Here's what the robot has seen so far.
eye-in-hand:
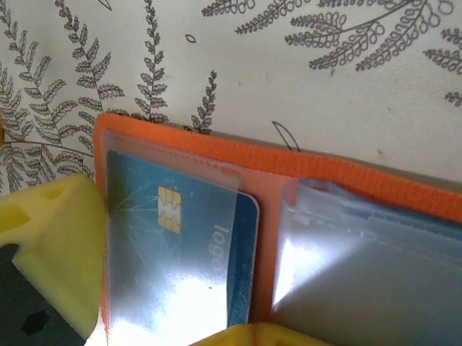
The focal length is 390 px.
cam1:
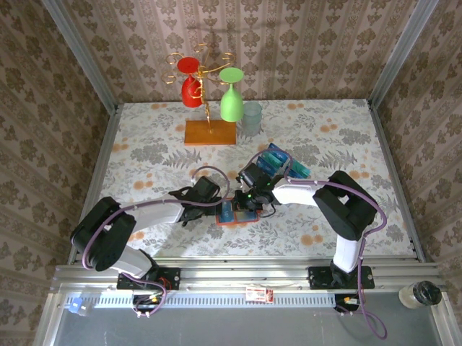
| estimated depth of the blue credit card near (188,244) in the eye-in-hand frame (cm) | 10 |
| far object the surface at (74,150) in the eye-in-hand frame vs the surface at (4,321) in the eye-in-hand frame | surface at (74,150) in the eye-in-hand frame |
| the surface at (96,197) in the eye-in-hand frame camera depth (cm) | 11 |
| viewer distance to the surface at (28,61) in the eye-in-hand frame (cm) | 14 |
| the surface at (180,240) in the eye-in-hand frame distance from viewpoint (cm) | 10 |
